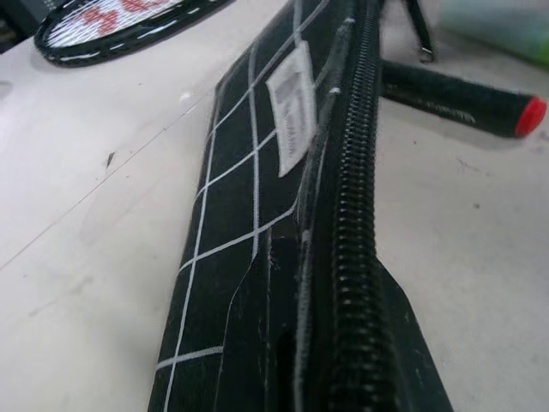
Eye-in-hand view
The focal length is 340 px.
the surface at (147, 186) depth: 7.9 inches
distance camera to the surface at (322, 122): 3.4 inches
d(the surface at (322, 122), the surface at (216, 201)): 3.6 inches
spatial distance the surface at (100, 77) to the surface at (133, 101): 3.3 inches
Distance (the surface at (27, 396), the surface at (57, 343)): 0.8 inches
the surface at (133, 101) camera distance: 10.7 inches
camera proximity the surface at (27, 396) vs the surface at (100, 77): The surface at (27, 396)
